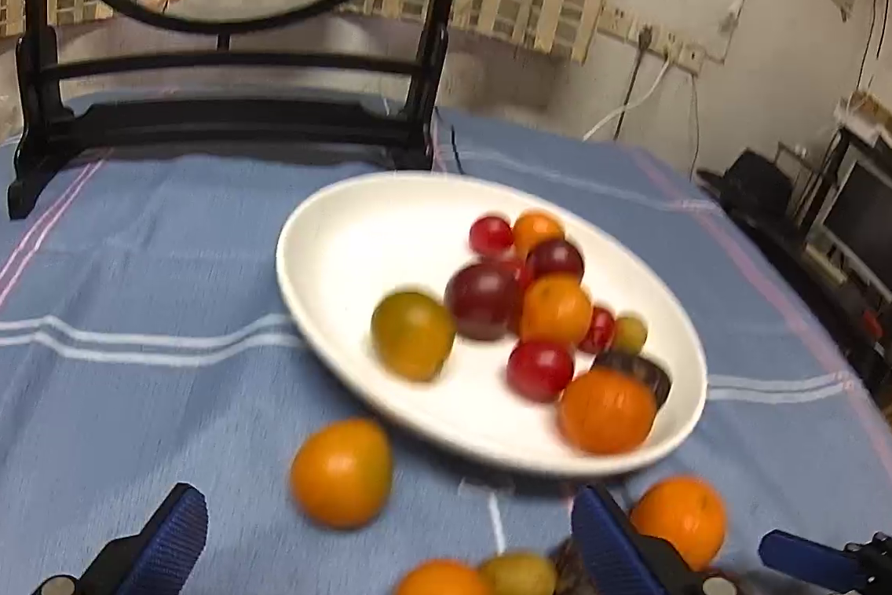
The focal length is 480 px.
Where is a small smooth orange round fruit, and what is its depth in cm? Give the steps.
Pixel: (340, 471)
Edge pixels: (336, 422), (346, 529)
Size in the image = √((346 − 336)² + (529 − 422)²) = 107 px
Physical size ≈ 3.9 cm
Distance = focal length × physical size / size in the image = 480 × 3.9 / 107 = 17.5 cm
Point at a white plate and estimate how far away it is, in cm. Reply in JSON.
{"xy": [366, 237], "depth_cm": 29.9}
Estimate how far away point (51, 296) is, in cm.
23.0
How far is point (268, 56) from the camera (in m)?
0.319
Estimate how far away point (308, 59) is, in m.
0.327
